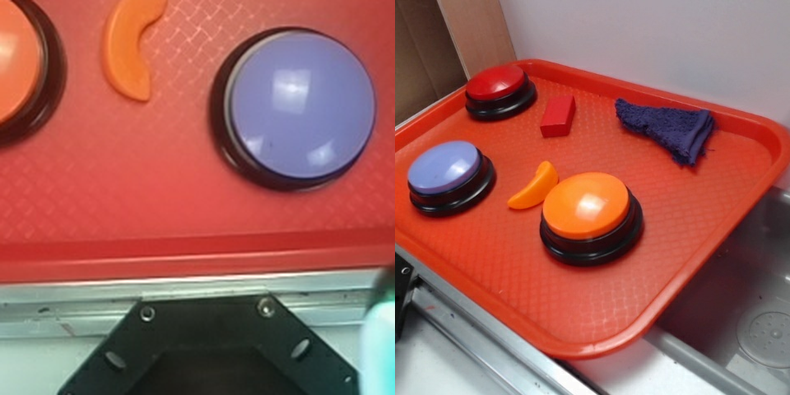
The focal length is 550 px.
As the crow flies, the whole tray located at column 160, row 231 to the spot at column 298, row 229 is 7.5 centimetres.
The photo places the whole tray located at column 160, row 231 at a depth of 29.4 centimetres.
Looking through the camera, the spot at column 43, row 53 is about 25.7 centimetres away.
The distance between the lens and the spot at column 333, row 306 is 30.3 centimetres.
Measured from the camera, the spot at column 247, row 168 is 27.7 centimetres away.
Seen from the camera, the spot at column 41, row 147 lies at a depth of 28.6 centimetres.
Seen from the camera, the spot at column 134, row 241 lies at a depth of 29.1 centimetres.
